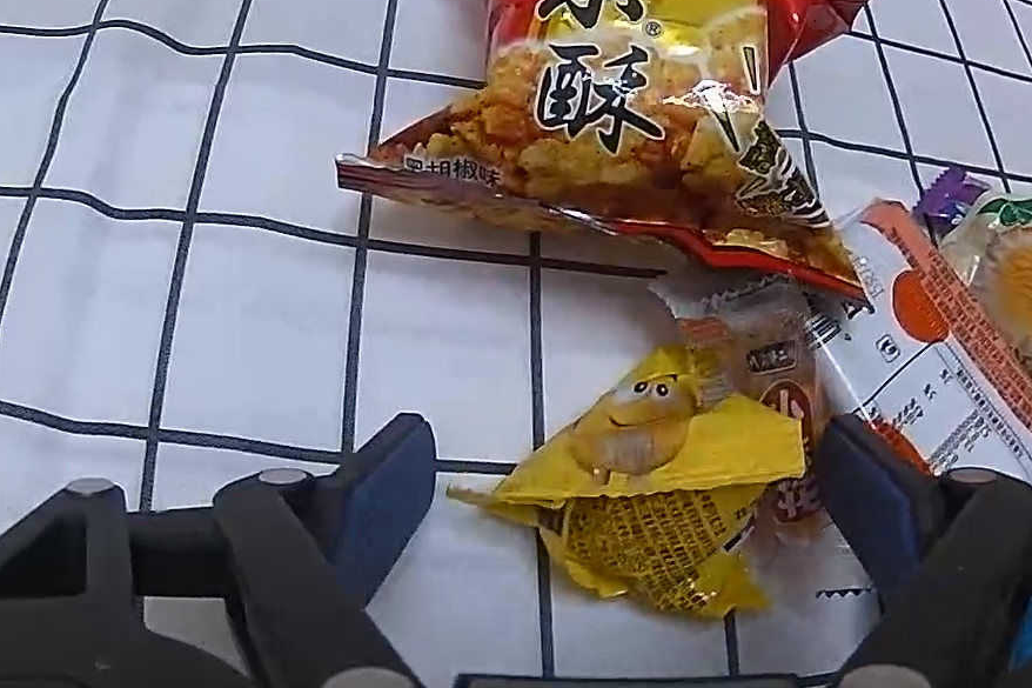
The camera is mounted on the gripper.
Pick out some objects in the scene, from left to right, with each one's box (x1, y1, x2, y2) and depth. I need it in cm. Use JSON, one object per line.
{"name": "yellow candy wrapper", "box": [450, 346, 805, 617], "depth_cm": 14.3}
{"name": "clear plastic snack packet", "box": [651, 270, 826, 523], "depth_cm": 17.0}
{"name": "purple candy wrapper", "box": [916, 165, 990, 228], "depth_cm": 24.7}

